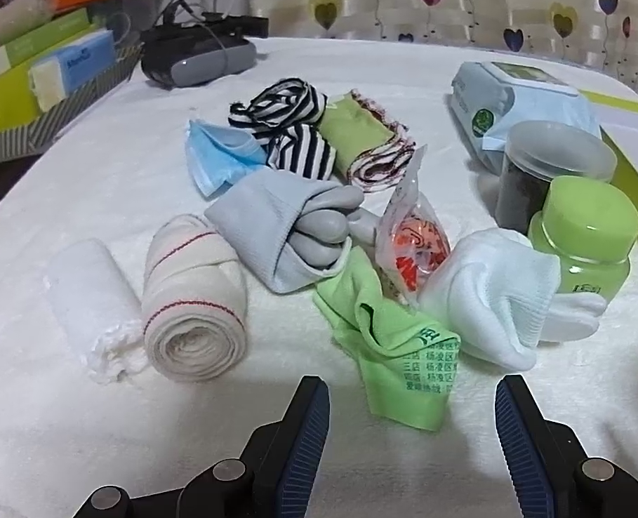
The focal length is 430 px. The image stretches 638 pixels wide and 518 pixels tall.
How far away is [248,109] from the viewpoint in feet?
1.090

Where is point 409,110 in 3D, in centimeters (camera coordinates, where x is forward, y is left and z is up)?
(39.6, -8.3, 14.5)

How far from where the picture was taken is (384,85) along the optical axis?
45.1cm

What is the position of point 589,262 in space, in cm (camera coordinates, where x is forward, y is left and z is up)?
(17.1, -12.4, -0.1)

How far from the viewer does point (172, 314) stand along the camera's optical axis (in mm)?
162

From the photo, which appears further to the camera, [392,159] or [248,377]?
[392,159]

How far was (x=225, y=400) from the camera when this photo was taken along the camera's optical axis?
0.178 m

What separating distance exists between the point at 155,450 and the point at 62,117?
0.490m

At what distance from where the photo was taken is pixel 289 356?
7.63 inches

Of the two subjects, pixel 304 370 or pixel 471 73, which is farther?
pixel 471 73

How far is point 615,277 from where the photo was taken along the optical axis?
0.567 ft

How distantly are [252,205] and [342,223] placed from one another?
1.92 inches

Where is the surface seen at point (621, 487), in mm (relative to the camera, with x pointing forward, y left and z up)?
(57, -54, -43)

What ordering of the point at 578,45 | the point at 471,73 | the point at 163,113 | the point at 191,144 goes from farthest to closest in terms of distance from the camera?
1. the point at 578,45
2. the point at 163,113
3. the point at 471,73
4. the point at 191,144

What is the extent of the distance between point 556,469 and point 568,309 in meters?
0.103

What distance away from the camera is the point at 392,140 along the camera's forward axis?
0.900ft

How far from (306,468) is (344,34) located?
2.557ft

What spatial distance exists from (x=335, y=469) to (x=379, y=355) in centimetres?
4.9

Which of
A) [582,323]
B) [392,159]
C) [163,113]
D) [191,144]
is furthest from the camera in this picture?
[163,113]

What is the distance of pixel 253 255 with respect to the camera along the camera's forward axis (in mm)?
215

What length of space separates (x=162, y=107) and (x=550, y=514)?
497 millimetres

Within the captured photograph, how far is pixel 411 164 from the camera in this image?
0.648 feet

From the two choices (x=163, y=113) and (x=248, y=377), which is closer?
(x=248, y=377)
